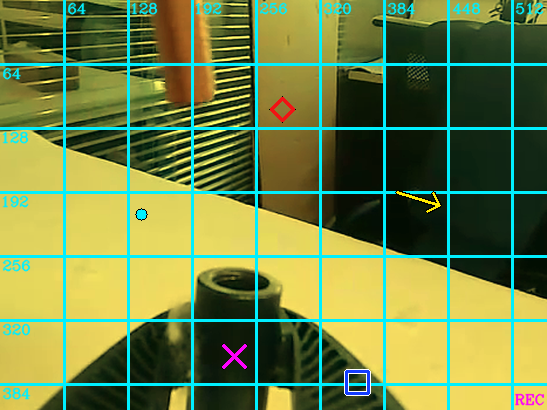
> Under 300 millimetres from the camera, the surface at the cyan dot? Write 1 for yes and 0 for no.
0
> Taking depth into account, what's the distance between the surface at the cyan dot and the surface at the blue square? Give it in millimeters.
Approx. 439 millimetres.
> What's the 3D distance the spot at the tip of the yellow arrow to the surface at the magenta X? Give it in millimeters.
Approx. 453 millimetres.
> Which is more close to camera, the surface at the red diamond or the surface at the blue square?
The surface at the blue square.
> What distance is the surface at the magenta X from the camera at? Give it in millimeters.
Approx. 114 millimetres.
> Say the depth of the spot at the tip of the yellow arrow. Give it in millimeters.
Approx. 532 millimetres.
